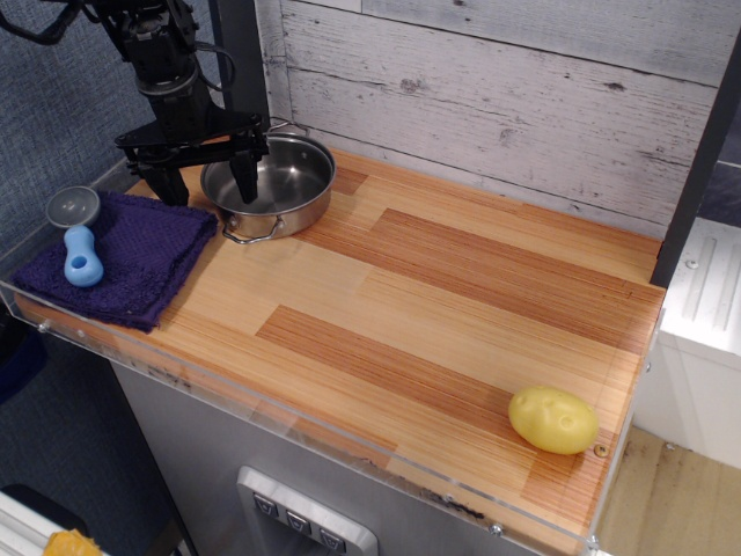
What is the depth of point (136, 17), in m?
0.43
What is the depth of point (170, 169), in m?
0.52
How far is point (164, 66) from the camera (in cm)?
43.4
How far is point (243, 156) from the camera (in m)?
0.49
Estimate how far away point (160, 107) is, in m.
0.46
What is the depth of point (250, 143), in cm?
49.7
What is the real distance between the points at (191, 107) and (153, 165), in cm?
5.7
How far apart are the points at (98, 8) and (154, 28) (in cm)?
3.3
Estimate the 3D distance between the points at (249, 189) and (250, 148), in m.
0.03
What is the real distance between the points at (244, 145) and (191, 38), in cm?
8.0
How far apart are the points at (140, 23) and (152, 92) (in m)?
0.04
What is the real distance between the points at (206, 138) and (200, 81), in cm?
4.0
